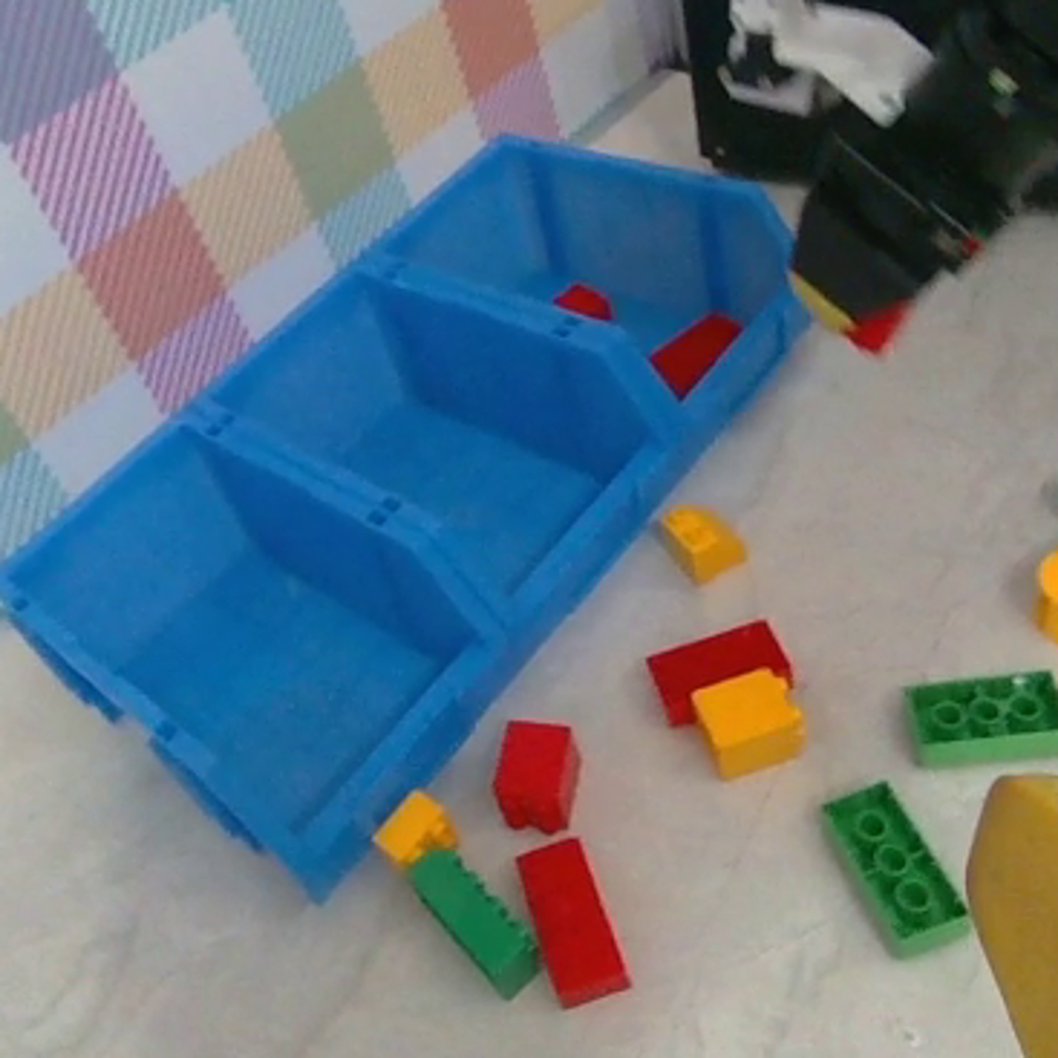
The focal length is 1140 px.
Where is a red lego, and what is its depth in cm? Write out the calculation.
Location: (540, 765)
Opposite edges: (530, 824), (542, 724)
Span in the image = √((542 − 530)² + (824 − 724)²) = 101 px
Real span ≈ 4.6 cm
Depth = focal length × real span ÷ span in the image = 1140 × 4.6 ÷ 101 = 51.9 cm
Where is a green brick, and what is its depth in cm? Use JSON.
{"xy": [912, 900], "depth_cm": 45.8}
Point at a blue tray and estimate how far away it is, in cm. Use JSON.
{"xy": [341, 549], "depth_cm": 61.5}
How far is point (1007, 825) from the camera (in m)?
0.089
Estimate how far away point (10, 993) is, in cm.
55.9
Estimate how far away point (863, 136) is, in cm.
41.6
